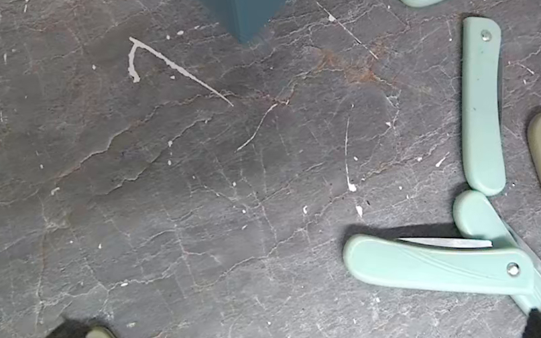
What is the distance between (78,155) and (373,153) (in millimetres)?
162

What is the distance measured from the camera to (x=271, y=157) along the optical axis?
25.3cm

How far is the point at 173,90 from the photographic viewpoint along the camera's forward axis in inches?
10.10

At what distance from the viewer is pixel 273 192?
252 mm

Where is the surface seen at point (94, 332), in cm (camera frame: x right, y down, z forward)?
(-8.4, 7.1, 24.2)

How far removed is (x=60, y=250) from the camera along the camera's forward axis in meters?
0.252

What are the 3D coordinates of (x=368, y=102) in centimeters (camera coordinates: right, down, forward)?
(5.7, -3.7, 25.5)

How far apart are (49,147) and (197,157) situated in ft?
0.259

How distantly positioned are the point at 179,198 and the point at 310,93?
9.0 cm

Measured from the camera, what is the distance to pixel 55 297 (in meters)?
0.251

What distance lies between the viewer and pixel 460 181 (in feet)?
0.824

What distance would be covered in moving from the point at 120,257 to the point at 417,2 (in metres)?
0.212

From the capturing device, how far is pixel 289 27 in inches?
10.17

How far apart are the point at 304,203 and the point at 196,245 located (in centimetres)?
6.1

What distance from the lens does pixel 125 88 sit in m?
0.257

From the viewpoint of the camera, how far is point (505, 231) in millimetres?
241

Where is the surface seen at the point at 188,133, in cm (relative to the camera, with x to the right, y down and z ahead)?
(-4.4, -2.0, 25.5)

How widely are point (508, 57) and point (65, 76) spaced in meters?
0.259
